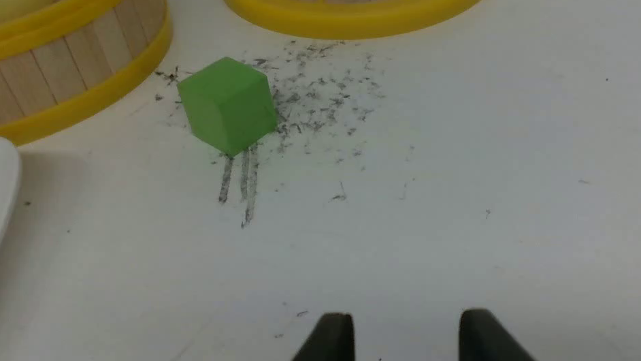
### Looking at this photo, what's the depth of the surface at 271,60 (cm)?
roughly 41.1 cm

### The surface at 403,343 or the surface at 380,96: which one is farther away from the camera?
the surface at 380,96

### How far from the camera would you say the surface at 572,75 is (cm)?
roughly 36.3 cm

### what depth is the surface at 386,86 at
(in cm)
roughly 37.6 cm

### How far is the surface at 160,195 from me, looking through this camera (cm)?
roughly 32.6 cm

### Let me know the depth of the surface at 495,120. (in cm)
roughly 34.1 cm

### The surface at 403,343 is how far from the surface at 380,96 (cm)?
roughly 17.1 cm

